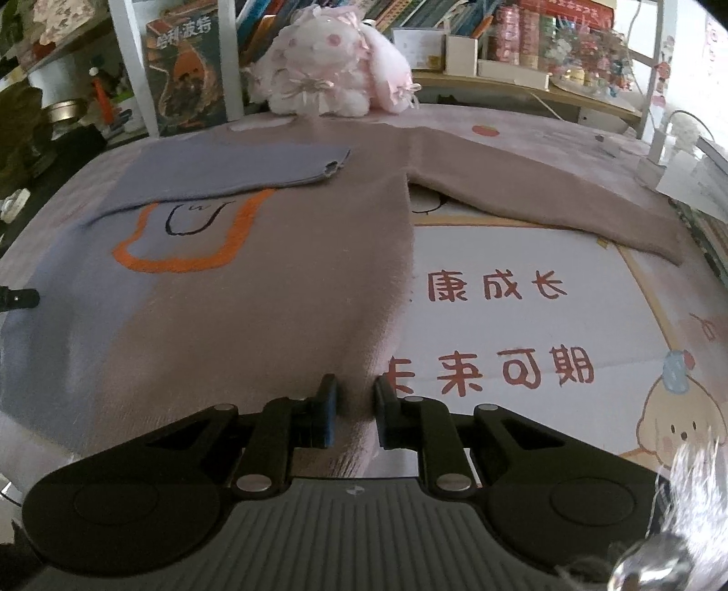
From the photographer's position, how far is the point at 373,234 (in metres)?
0.24

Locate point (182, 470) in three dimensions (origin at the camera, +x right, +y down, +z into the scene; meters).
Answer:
(-0.035, 0.034, 0.053)

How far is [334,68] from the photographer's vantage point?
14.61 inches

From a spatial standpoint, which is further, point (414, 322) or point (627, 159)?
point (627, 159)

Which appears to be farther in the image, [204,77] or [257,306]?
[204,77]

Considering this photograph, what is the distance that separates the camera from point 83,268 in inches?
9.36

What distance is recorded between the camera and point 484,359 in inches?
6.93

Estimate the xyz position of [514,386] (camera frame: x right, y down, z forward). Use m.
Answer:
(0.080, 0.048, 0.163)

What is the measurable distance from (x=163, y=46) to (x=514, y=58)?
586mm

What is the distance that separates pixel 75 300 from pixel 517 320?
0.34 metres

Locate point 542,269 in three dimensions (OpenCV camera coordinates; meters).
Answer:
(0.128, -0.019, 0.219)

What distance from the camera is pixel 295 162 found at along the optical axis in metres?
0.31

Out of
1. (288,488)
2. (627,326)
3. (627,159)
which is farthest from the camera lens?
(627,159)

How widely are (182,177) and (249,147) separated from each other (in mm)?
85

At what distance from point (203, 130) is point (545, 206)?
48.7 centimetres

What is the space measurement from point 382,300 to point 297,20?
412 millimetres

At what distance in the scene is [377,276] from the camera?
20.9 centimetres

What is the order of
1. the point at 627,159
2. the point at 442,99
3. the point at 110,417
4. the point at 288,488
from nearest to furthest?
1. the point at 288,488
2. the point at 110,417
3. the point at 627,159
4. the point at 442,99

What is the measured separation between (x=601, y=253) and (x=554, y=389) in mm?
142

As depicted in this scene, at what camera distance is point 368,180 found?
0.29m

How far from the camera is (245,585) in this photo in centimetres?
3.1

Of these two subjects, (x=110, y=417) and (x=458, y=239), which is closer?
(x=110, y=417)

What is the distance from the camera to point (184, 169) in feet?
1.08
